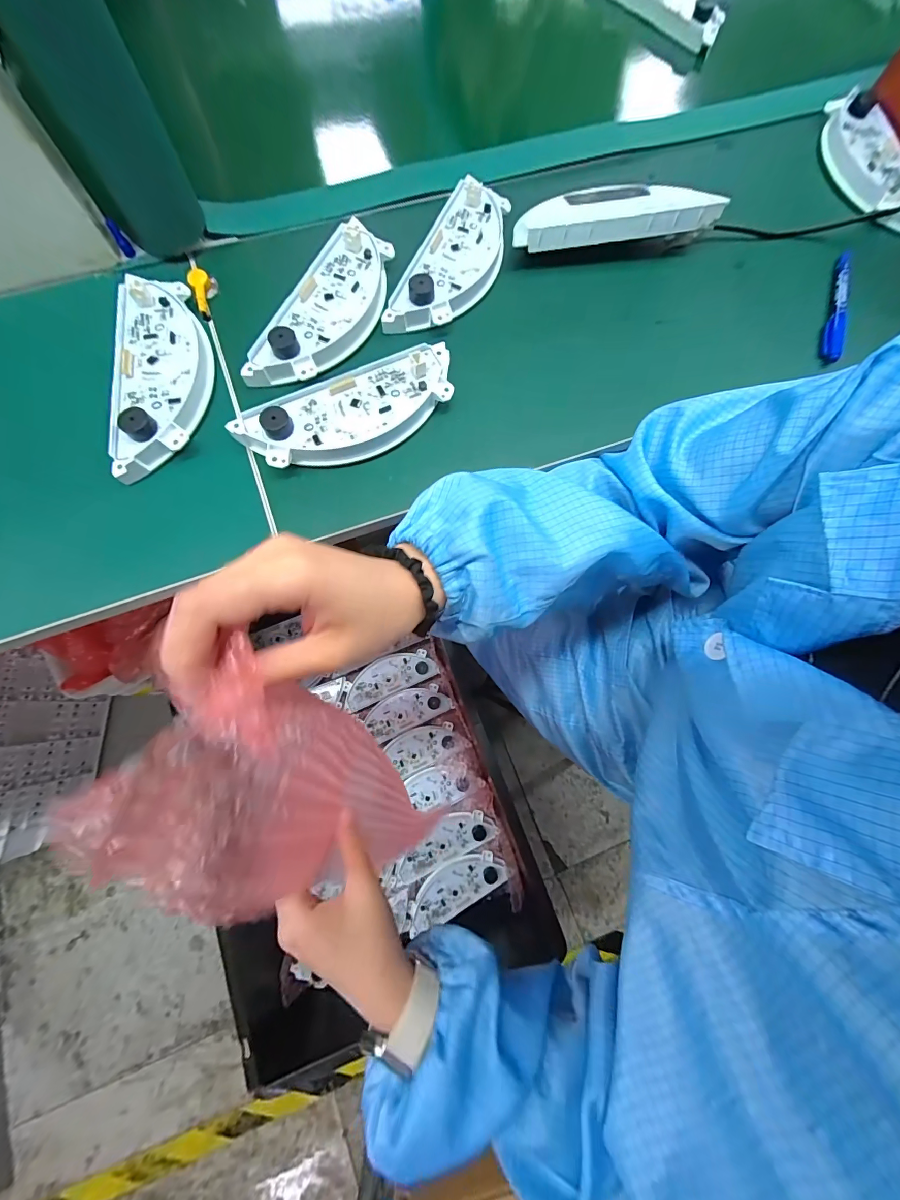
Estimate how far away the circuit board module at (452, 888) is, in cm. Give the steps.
Edges: (408, 930), (505, 865)
Real span ~ 18.1 cm
Apparent span = sqrt((505 - 408)**2 + (930 - 865)**2) = 117 px
Focal length ~ 390 px
Distance from the camera = focal length * real span / apparent span = 390 * 18.1 / 117 = 60.3 cm
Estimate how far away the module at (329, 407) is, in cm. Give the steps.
Edges: (229, 434), (449, 352)
Real span ~ 18.1 cm
Apparent span = sqrt((449 - 229)**2 + (434 - 352)**2) = 235 px
Distance from the camera = focal length * real span / apparent span = 390 * 18.1 / 235 = 30.0 cm
